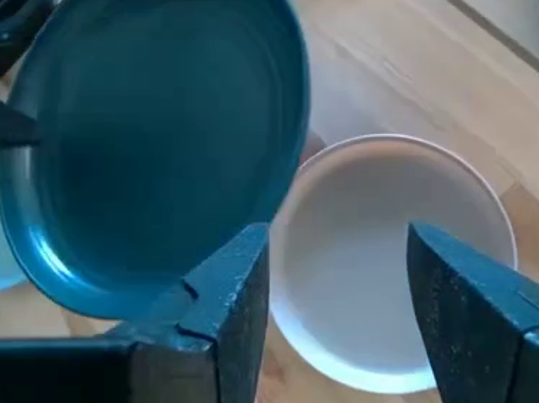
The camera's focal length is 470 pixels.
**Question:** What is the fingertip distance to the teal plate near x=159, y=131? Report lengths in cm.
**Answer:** 18.3 cm.

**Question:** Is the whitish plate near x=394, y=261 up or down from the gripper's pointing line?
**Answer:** Down.

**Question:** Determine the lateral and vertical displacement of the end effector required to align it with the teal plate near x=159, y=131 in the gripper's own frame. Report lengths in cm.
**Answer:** 8.8 cm left; 2.1 cm down.

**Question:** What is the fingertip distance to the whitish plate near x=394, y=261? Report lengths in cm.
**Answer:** 26.2 cm.

